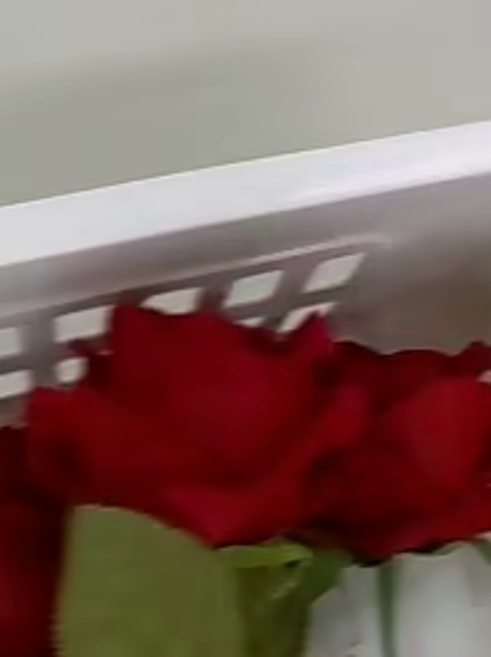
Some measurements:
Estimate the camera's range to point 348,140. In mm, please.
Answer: 377
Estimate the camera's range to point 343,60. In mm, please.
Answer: 385
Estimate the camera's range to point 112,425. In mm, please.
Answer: 231
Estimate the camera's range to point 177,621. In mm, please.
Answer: 222
